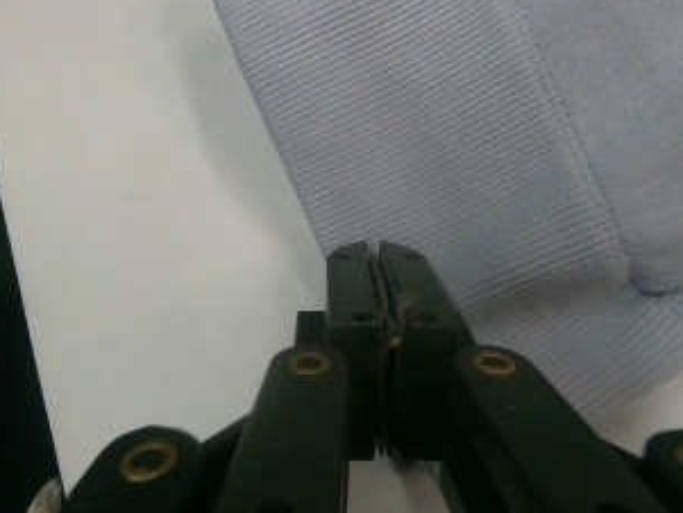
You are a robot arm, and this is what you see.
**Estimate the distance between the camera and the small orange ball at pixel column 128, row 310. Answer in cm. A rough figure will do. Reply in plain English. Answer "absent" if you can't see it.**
absent

